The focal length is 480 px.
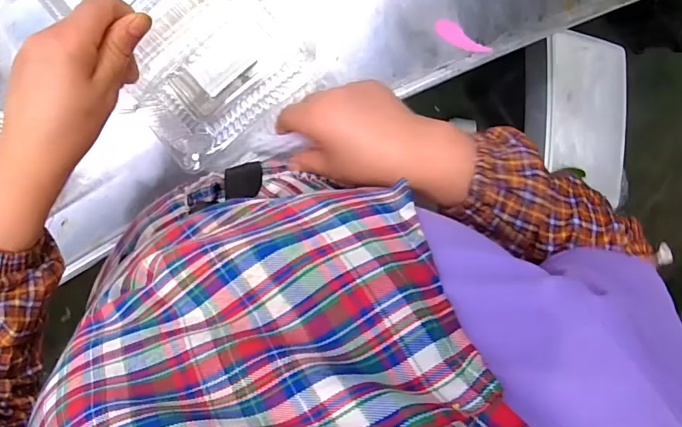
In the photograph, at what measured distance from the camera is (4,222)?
0.211 m

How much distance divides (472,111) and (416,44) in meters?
0.759

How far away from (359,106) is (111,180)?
279 mm

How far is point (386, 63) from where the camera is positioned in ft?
1.547

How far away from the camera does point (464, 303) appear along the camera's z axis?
0.196m

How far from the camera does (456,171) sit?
328mm

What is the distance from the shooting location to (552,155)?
1019mm

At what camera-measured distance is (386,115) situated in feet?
1.114

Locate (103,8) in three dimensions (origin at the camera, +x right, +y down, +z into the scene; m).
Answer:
(-0.126, -0.124, 0.230)

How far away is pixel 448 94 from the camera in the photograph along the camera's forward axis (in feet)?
3.922

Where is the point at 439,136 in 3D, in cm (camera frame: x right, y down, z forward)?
(7.2, -5.5, 33.2)

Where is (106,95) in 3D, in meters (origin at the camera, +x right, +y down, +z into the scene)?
(-0.128, -0.071, 0.239)

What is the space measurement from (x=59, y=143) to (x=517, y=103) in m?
1.108

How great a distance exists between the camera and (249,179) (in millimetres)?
385

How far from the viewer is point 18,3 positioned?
0.408 metres
